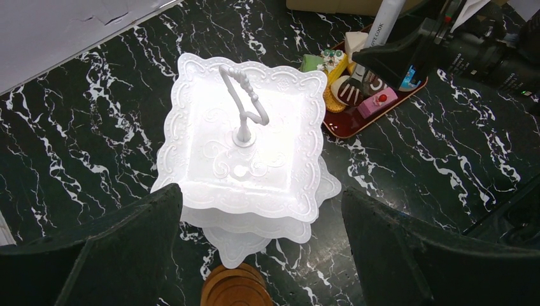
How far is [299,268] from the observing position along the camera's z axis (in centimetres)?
48.0

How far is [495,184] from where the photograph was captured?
1.713 ft

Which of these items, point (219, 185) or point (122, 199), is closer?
point (219, 185)

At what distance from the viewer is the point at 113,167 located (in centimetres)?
50.6

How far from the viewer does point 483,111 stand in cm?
55.3

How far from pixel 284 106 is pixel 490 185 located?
49.6 cm

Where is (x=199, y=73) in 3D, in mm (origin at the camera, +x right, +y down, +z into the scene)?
(-64, -80, 268)

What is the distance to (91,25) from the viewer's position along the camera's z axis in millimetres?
547

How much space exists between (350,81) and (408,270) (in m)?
0.437

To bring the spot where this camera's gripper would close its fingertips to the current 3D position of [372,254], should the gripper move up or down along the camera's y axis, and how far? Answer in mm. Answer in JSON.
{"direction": "down", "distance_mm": 20}

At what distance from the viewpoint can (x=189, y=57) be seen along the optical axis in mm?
267

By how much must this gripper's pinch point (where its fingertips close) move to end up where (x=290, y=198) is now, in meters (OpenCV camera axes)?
(0.025, 0.021, 0.098)

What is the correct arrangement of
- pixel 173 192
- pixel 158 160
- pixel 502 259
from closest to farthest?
1. pixel 502 259
2. pixel 173 192
3. pixel 158 160

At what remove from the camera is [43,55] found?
1.753ft

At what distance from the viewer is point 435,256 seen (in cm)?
6.7

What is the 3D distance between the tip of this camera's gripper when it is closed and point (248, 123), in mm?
127

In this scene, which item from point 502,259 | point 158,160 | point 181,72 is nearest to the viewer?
point 502,259

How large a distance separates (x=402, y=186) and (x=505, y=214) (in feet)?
0.657

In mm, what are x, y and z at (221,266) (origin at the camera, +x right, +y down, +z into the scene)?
(-73, 187, 463)

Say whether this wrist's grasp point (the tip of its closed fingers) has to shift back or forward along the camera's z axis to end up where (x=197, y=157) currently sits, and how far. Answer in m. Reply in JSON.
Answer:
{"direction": "forward", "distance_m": 0.105}

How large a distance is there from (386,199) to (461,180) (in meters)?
0.155

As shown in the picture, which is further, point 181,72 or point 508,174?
point 508,174

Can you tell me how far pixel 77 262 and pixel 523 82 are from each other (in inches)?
16.26

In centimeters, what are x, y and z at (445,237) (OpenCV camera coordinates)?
(5.1, 2.3, 7.7)

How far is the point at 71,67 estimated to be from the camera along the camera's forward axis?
0.546 m

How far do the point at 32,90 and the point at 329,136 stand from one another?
587 mm

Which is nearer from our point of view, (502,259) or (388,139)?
(502,259)
